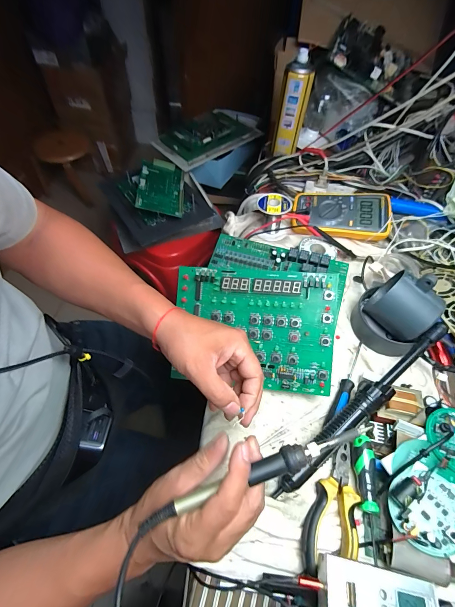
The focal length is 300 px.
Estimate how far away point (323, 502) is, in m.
0.324
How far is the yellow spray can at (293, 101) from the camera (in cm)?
70.9
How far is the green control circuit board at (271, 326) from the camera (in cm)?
41.2
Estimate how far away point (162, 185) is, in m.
0.812
